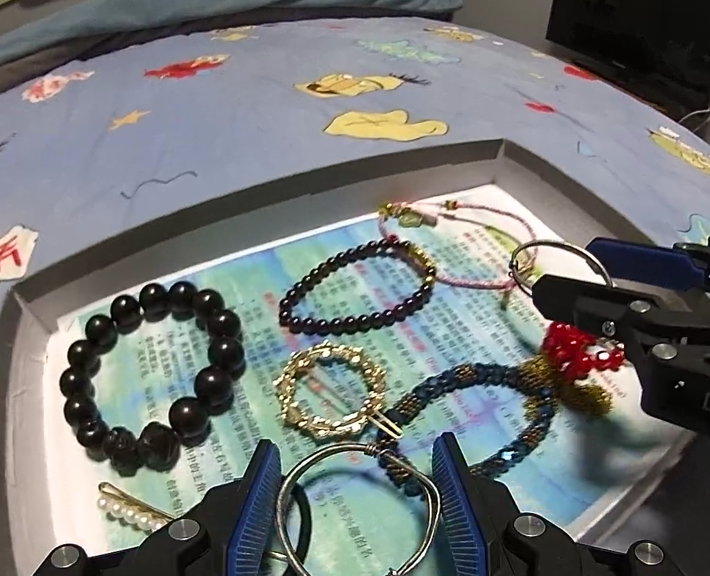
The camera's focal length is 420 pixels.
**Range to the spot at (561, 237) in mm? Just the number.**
227

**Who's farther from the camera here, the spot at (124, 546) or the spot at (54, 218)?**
spot at (54, 218)

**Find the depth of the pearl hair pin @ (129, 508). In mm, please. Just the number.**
109

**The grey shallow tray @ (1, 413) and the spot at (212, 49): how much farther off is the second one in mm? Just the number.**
508

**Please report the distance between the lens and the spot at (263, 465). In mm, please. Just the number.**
99

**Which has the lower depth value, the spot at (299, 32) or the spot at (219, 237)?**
spot at (219, 237)

